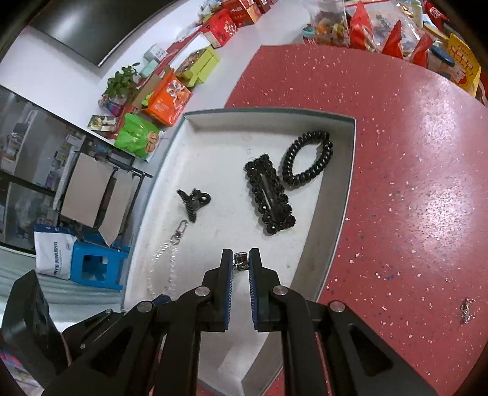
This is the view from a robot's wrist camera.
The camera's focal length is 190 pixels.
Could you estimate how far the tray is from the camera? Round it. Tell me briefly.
The z-distance from the camera to the tray is 23 centimetres.
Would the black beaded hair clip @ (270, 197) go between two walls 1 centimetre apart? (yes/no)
no
